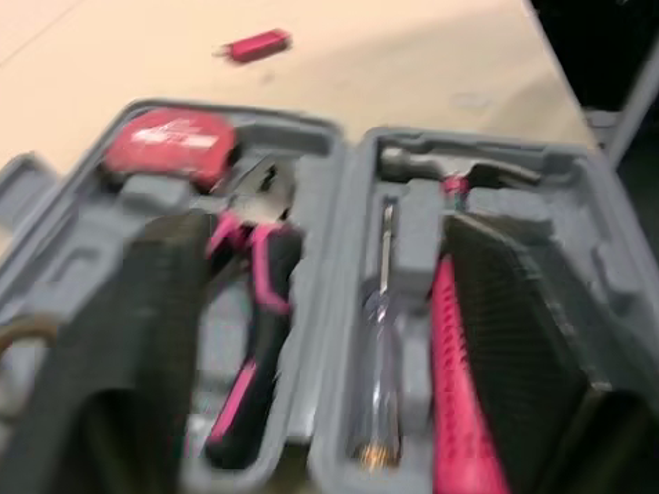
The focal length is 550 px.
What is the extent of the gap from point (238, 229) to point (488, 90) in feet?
0.748

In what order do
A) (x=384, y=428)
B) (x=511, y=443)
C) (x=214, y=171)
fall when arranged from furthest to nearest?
(x=214, y=171) > (x=384, y=428) > (x=511, y=443)

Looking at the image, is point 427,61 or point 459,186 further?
point 427,61

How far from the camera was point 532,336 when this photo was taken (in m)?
0.068

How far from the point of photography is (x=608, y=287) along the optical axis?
0.210 m

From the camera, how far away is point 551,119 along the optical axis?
33.6cm

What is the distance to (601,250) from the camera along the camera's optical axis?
0.729 ft

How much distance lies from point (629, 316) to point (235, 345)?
0.481 ft

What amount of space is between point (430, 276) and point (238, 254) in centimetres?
7.5

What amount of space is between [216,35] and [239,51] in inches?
2.18

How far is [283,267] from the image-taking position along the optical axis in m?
0.200

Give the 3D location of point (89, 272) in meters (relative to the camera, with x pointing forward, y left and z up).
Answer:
(0.226, 0.103, -0.011)

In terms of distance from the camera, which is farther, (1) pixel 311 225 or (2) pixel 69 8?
(2) pixel 69 8

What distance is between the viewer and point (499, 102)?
352 mm

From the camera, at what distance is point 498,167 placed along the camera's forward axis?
0.262 metres

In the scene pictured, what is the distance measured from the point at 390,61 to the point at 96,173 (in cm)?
22.8

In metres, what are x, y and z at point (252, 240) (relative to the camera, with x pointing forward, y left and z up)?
(0.211, 0.030, 0.002)

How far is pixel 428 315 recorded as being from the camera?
0.205 m

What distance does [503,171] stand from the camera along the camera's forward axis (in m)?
0.261

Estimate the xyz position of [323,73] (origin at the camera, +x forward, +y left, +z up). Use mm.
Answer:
(373, 4, 119)

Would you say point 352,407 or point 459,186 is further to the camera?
point 459,186

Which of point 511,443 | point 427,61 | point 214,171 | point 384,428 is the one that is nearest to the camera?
point 511,443

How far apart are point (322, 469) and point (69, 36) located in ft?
1.330
